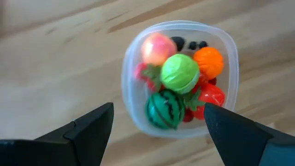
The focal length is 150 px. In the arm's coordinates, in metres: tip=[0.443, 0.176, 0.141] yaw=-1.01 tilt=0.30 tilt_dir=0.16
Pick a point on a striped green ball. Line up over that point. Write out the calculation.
Striped green ball: pixel (163, 110)
Where the gripper would land: (144, 89)
Gap right in the image ≈ 0.021 m
Gap up in the image ≈ -0.024 m
Image right, in the arm's axes = (cos(yaw), sin(yaw)) = (cos(-1.01), sin(-1.01)) = (0.532, -0.847)
Image up, in the arm's axes = (-sin(yaw), cos(yaw)) = (0.847, 0.532)
Move = gap right × image right + gap up × image up = 0.021 × (0.532, -0.847) + (-0.024) × (0.847, 0.532) = (-0.009, -0.031) m
Goal = tip + move = (0.443, 0.176) + (-0.009, -0.031) = (0.434, 0.145) m
Distance to move = √((-0.009)² + (-0.031)²) = 0.032 m
Lined up already (within 0.02 m)? 0.032 ≥ 0.02, so no
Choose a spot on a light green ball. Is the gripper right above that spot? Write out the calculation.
Light green ball: pixel (179, 74)
Where the gripper would land: (144, 89)
Gap right in the image ≈ 0.038 m
Gap up in the image ≈ 0.025 m
Image right, in the arm's axes = (cos(yaw), sin(yaw)) = (cos(-1.01), sin(-1.01)) = (0.532, -0.847)
Image up, in the arm's axes = (-sin(yaw), cos(yaw)) = (0.847, 0.532)
Move = gap right × image right + gap up × image up = 0.038 × (0.532, -0.847) + 0.025 × (0.847, 0.532) = (0.041, -0.019) m
Goal = tip + move = (0.443, 0.176) + (0.041, -0.019) = (0.484, 0.157) m
Distance to move = √(0.041² + (-0.019)²) = 0.045 m
Lined up (within 0.02 m)? 0.045 ≥ 0.02, so no
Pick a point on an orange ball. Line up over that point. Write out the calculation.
Orange ball: pixel (208, 60)
Where the gripper would land: (144, 89)
Gap right in the image ≈ 0.090 m
Gap up in the image ≈ 0.045 m
Image right, in the arm's axes = (cos(yaw), sin(yaw)) = (cos(-1.01), sin(-1.01)) = (0.532, -0.847)
Image up, in the arm's axes = (-sin(yaw), cos(yaw)) = (0.847, 0.532)
Move = gap right × image right + gap up × image up = 0.090 × (0.532, -0.847) + 0.045 × (0.847, 0.532) = (0.086, -0.052) m
Goal = tip + move = (0.443, 0.176) + (0.086, -0.052) = (0.529, 0.124) m
Distance to move = √(0.086² + (-0.052)²) = 0.100 m
Lined up already (within 0.02 m)? 0.100 ≥ 0.02, so no
